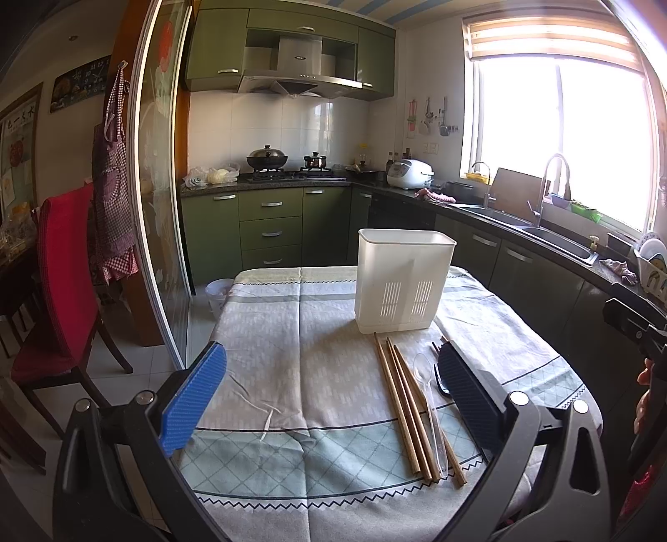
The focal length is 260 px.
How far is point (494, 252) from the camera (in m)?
0.920
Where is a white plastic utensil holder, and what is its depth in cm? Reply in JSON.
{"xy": [402, 281], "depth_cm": 36.3}
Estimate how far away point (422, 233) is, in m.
0.397
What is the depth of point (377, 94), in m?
1.870
